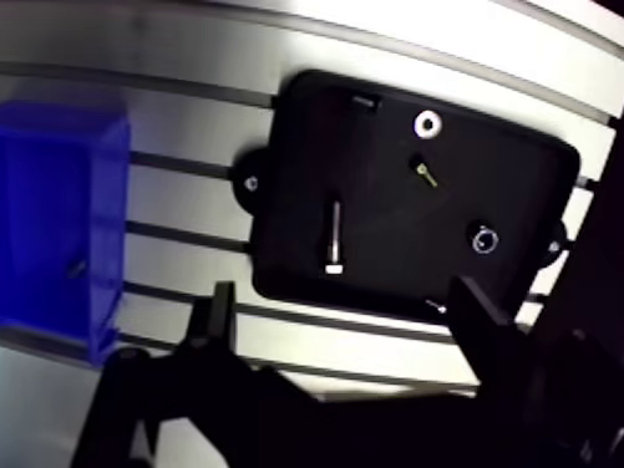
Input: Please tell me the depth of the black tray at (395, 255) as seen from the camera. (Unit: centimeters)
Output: 32.3 cm.
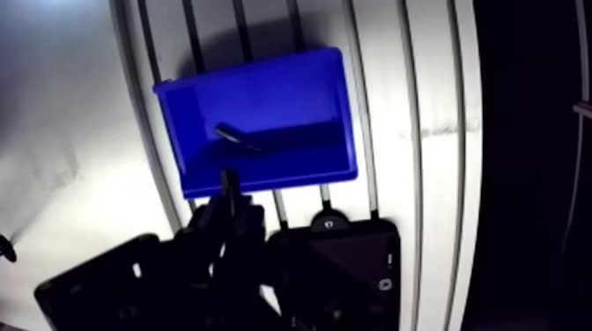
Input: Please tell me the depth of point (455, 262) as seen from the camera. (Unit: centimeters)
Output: 37.9 cm.
